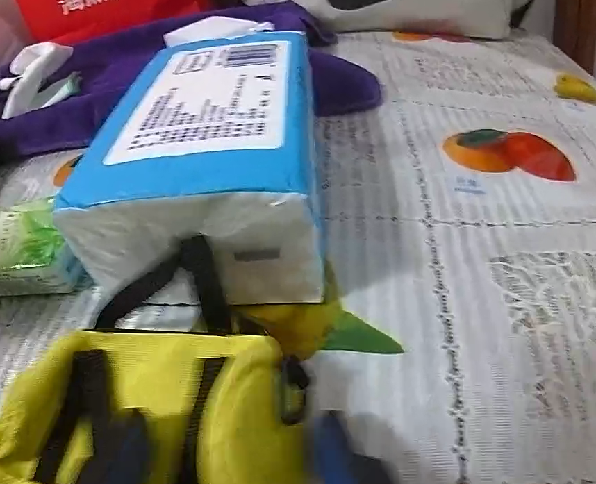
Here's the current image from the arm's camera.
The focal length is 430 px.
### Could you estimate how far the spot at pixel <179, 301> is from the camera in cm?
About 16.2 cm

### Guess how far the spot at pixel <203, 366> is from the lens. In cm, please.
About 10.3 cm

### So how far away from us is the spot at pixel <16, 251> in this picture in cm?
About 16.9 cm

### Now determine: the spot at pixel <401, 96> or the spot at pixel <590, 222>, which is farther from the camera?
The spot at pixel <401, 96>

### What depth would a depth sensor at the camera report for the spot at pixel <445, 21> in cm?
About 39.0 cm

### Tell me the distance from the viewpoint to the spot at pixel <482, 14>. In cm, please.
About 38.3 cm

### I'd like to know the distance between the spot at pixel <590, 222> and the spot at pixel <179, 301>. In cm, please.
About 20.1 cm

